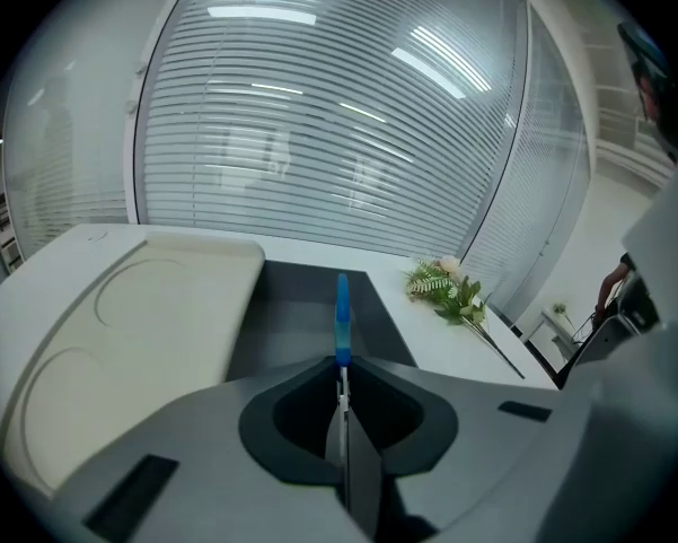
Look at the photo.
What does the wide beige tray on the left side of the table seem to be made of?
It seems to be made of smooth moulded plastic.

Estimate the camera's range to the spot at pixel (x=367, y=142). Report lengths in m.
0.359

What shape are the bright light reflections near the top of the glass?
Long, thin strips

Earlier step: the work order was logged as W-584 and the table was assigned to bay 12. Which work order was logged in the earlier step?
W-584

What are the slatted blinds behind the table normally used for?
Blocking light and giving privacy

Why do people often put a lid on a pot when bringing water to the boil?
A lid traps heat so the water boils sooner.

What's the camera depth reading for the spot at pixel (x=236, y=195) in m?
0.353

